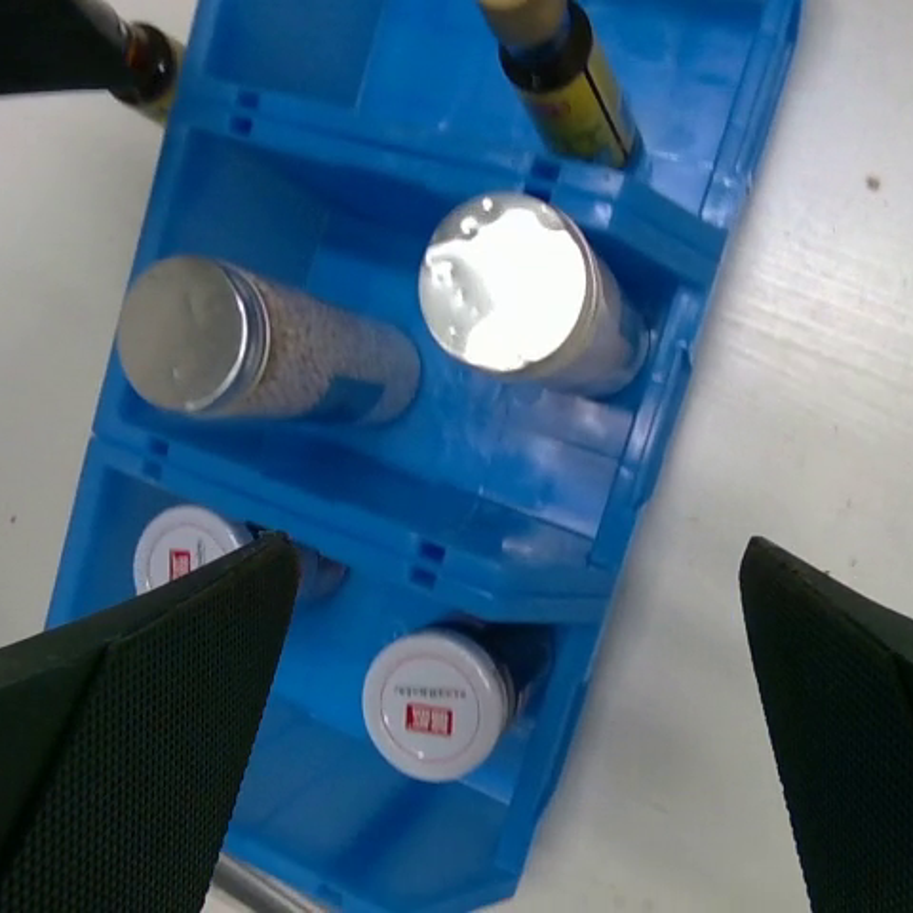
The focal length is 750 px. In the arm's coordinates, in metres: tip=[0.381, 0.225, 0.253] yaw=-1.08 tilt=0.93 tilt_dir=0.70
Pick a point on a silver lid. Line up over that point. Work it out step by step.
Silver lid: at (191, 331)
Where the gripper would land: (660, 507)
Error right in the image ~ -0.149 m
Error up in the image ~ 0.066 m
Image right, in the arm's axes = (cos(yaw), sin(yaw)) = (cos(-1.08), sin(-1.08)) = (0.471, -0.882)
Image up, in the arm's axes = (-sin(yaw), cos(yaw)) = (0.882, 0.471)
Move = error right * image right + error up * image up = -0.149 * (0.471, -0.882) + 0.066 * (0.882, 0.471) = (-0.012, 0.163) m
New position = tip + move = (0.381, 0.225) + (-0.012, 0.163) = (0.369, 0.388) m
Length of the move = sqrt((-0.012)**2 + 0.163**2) = 0.163 m
Lined up to begin with (within 0.02 m)? 0.163 >= 0.02, so no
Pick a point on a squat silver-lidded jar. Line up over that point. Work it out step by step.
Squat silver-lidded jar: at (520, 303)
Where the gripper would land: (660, 507)
Error right in the image ~ -0.026 m
Error up in the image ~ 0.070 m
Image right, in the arm's axes = (cos(yaw), sin(yaw)) = (cos(-1.08), sin(-1.08)) = (0.471, -0.882)
Image up, in the arm's axes = (-sin(yaw), cos(yaw)) = (0.882, 0.471)
Move = error right * image right + error up * image up = -0.026 * (0.471, -0.882) + 0.070 * (0.882, 0.471) = (0.049, 0.056) m
New position = tip + move = (0.381, 0.225) + (0.049, 0.056) = (0.430, 0.281) m
Length of the move = sqrt(0.049**2 + 0.056**2) = 0.074 m
Lined up to begin with (within 0.02 m)? 0.074 >= 0.02, so no
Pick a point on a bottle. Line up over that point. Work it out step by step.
Bottle: at (554, 61)
Where the gripper would land: (660, 507)
Error right in the image ~ -0.025 m
Error up in the image ~ 0.168 m
Image right, in the arm's axes = (cos(yaw), sin(yaw)) = (cos(-1.08), sin(-1.08)) = (0.471, -0.882)
Image up, in the arm's axes = (-sin(yaw), cos(yaw)) = (0.882, 0.471)
Move = error right * image right + error up * image up = -0.025 * (0.471, -0.882) + 0.168 * (0.882, 0.471) = (0.136, 0.101) m
New position = tip + move = (0.381, 0.225) + (0.136, 0.101) = (0.517, 0.326) m
Length of the move = sqrt(0.136**2 + 0.101**2) = 0.169 m
Lined up to begin with (within 0.02 m)? 0.169 >= 0.02, so no
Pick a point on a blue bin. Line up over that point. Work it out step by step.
Blue bin: at (333, 124)
Where the gripper would land: (660, 507)
Error right in the image ~ -0.117 m
Error up in the image ~ 0.156 m
Image right, in the arm's axes = (cos(yaw), sin(yaw)) = (cos(-1.08), sin(-1.08)) = (0.471, -0.882)
Image up, in the arm's axes = (-sin(yaw), cos(yaw)) = (0.882, 0.471)
Move = error right * image right + error up * image up = -0.117 * (0.471, -0.882) + 0.156 * (0.882, 0.471) = (0.082, 0.177) m
New position = tip + move = (0.381, 0.225) + (0.082, 0.177) = (0.463, 0.402) m
Length of the move = sqrt(0.082**2 + 0.177**2) = 0.195 m
Lined up to begin with (within 0.02 m)? 0.195 >= 0.02, so no
